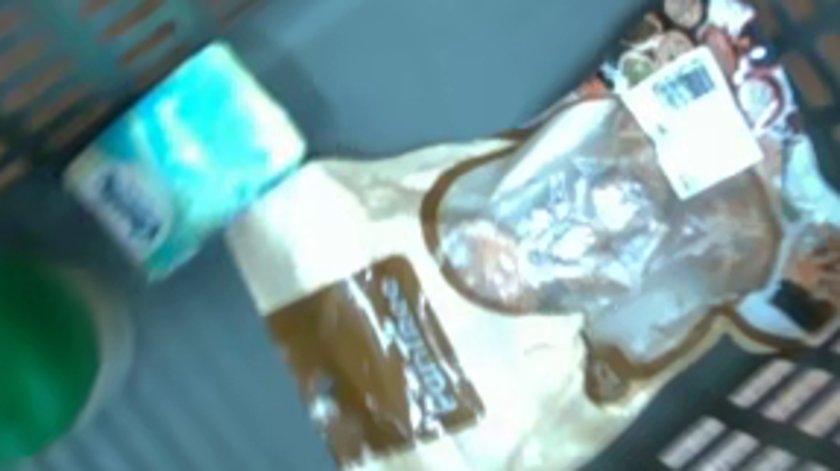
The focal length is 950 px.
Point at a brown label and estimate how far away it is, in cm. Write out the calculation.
Pixel: (390, 396)
Opposite edges: (335, 285), (415, 445)
Apparent size = √((415 − 335)² + (445 − 285)²) = 179 px
Real size ≈ 6.7 cm
Depth = focal length × real size ÷ apparent size = 950 × 6.7 ÷ 179 = 35.6 cm
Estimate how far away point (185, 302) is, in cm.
36.7
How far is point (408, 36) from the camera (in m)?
0.383
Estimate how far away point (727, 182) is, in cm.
36.2
